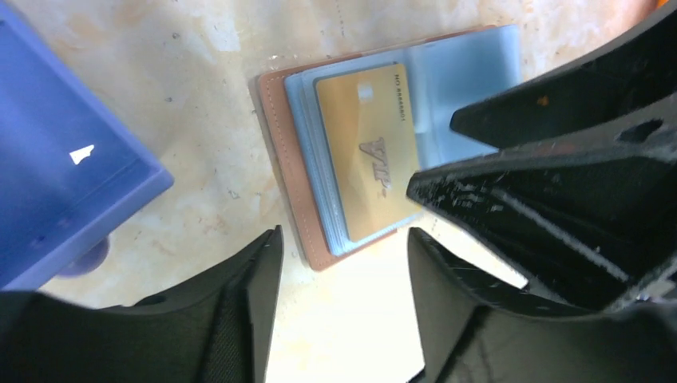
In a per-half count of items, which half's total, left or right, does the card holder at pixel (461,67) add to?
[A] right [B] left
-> [A]
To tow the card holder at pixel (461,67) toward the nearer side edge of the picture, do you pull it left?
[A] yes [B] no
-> [B]
